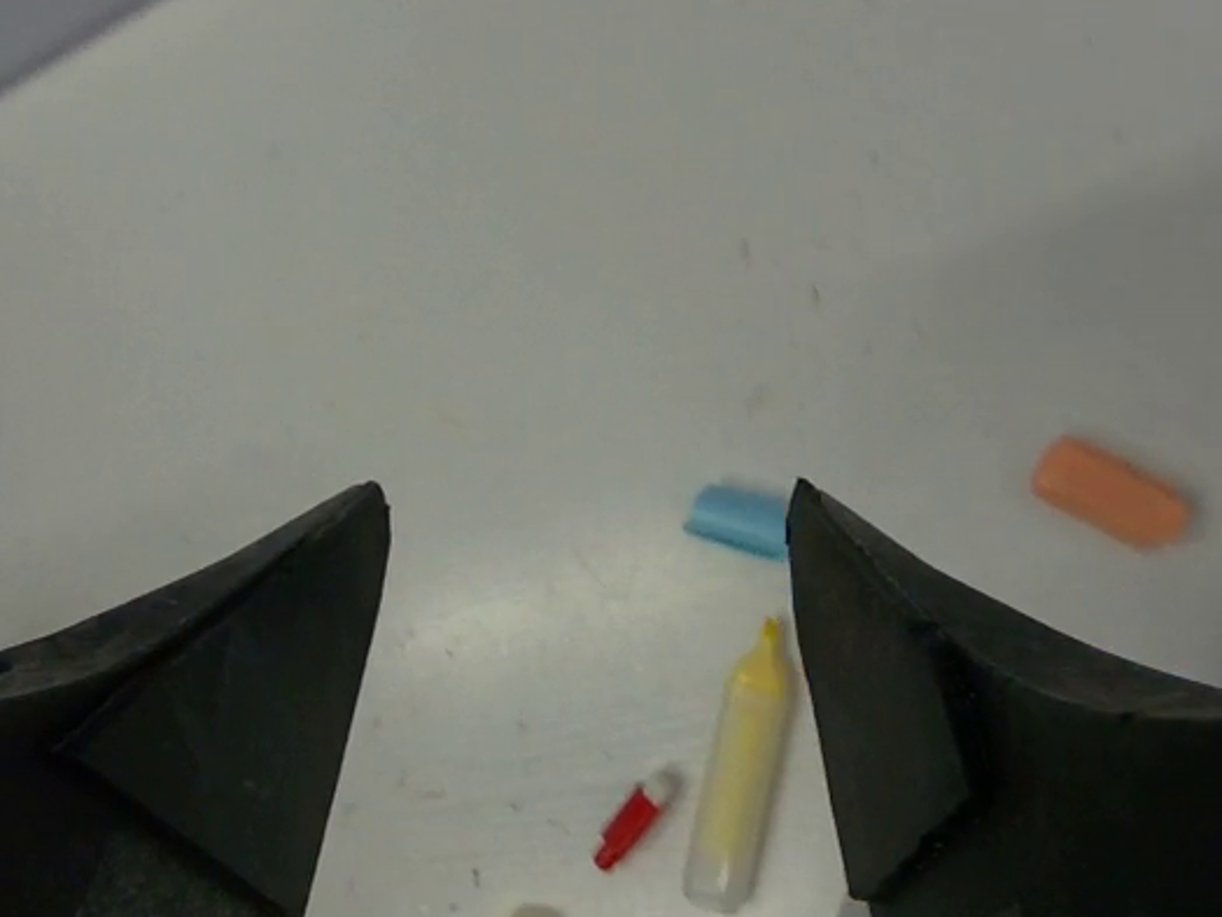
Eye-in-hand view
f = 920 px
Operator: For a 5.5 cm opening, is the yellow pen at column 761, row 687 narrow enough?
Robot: Yes.
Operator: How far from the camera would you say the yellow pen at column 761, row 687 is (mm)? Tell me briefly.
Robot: Along the camera's viewing axis, the yellow pen at column 761, row 687 is 331 mm out.
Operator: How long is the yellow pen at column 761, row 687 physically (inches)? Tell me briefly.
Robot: Along its longest axis, the yellow pen at column 761, row 687 measures 4.1 in.
